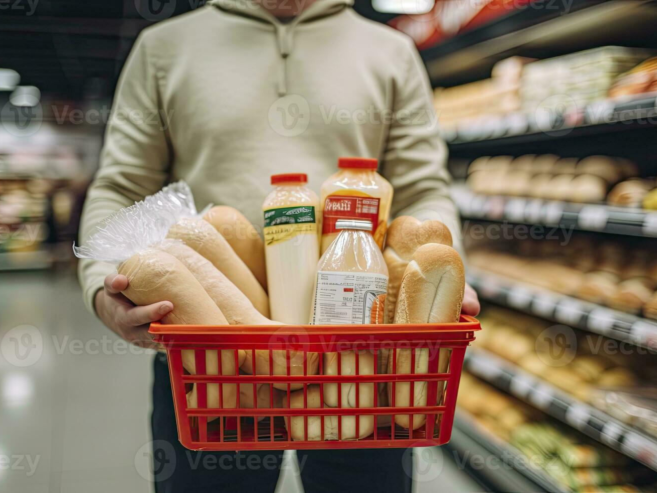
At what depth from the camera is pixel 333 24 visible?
1.29 m

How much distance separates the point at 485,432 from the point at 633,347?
0.86 metres

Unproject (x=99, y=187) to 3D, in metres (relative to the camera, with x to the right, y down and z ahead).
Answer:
(-0.54, -0.14, 1.19)

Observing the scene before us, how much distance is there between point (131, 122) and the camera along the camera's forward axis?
1193 mm

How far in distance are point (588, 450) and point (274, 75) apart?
2098 mm

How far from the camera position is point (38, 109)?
4169 mm

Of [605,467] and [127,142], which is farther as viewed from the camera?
[605,467]

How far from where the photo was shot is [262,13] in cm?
123

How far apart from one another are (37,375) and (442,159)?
382cm

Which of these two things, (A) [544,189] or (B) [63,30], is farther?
(B) [63,30]

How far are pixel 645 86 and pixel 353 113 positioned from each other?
137 centimetres

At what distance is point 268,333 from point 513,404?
8.39 feet

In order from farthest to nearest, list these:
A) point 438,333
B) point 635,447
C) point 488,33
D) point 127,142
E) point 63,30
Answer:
1. point 63,30
2. point 488,33
3. point 635,447
4. point 127,142
5. point 438,333

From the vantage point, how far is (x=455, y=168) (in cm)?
389

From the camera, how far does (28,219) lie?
4.10 metres

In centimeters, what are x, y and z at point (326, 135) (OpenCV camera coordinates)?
(0, -27, 123)

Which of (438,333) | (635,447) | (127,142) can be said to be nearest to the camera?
(438,333)

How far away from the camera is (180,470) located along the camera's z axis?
111 cm

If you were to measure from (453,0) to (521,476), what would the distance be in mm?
2845

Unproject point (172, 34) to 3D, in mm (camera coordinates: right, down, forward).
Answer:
(-375, -508, 1224)

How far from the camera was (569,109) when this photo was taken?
2.21 m

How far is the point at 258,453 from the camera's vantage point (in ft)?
3.84

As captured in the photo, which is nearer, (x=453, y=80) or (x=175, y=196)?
(x=175, y=196)
